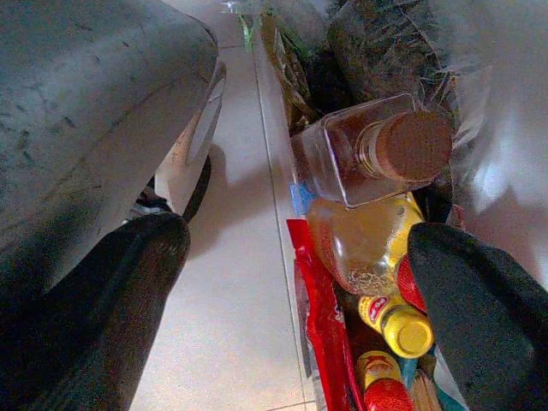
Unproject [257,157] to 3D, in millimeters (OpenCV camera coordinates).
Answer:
(-30, -79, 620)

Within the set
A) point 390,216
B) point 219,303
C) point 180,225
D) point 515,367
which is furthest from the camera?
point 219,303

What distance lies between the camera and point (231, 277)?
0.615m

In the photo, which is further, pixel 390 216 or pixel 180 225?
pixel 390 216

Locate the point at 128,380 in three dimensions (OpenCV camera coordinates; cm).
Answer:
(-2.9, 3.6, 7.0)

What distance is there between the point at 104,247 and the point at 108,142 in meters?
0.027

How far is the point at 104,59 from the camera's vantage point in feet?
0.274

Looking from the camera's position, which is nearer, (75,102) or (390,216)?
(75,102)

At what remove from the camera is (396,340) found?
21.9 cm

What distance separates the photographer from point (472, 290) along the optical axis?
71 mm

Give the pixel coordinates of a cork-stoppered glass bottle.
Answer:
(377, 153)

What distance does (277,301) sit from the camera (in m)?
0.618

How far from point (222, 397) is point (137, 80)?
26.06 inches

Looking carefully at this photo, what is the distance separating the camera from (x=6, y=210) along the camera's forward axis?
61 millimetres

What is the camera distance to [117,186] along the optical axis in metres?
0.090

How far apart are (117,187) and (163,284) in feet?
0.093

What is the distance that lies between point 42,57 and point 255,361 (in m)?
0.635

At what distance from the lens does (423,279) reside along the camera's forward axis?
0.093 metres
